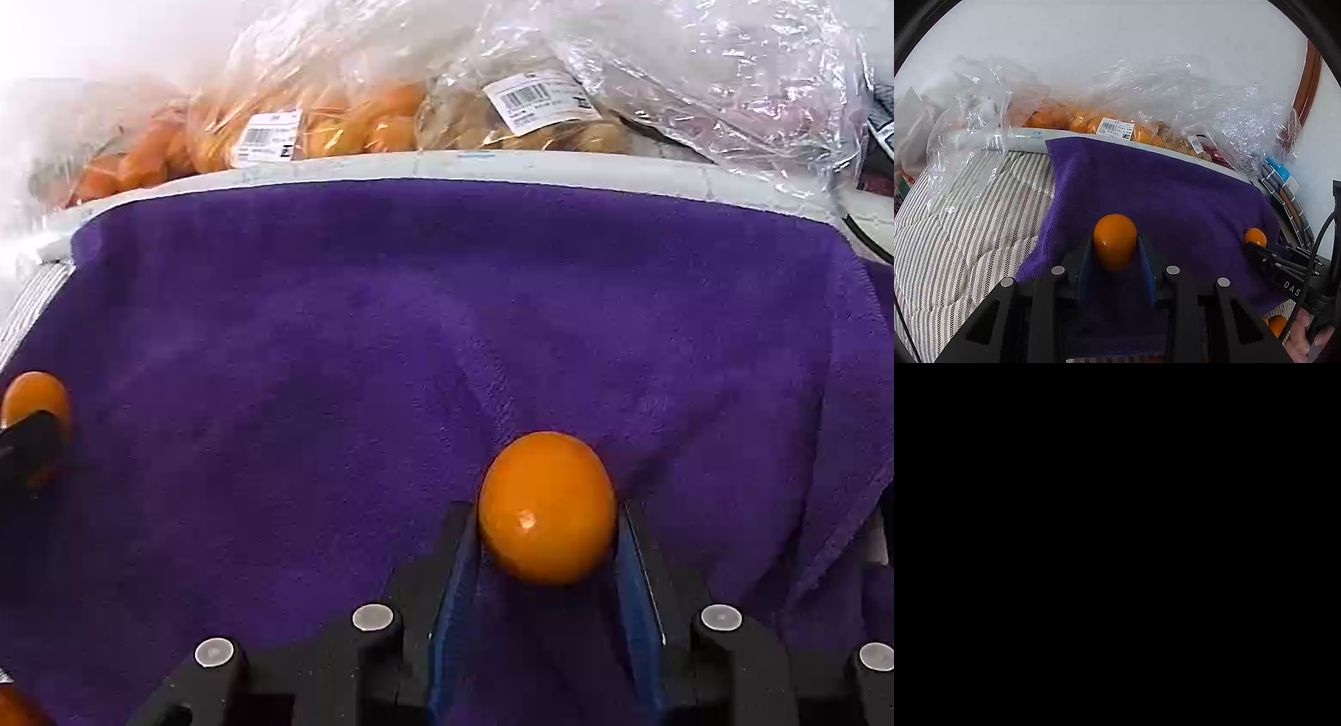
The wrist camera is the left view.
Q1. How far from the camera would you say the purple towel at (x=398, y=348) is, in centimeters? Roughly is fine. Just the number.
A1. 18

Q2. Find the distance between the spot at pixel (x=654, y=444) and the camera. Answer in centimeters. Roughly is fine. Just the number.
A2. 14

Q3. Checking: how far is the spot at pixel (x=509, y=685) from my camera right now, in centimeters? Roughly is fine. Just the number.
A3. 10

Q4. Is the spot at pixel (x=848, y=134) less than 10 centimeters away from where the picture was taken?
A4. no

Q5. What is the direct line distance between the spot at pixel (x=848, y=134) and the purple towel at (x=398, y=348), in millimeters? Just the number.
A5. 199

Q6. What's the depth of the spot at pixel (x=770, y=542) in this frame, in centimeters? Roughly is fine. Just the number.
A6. 11

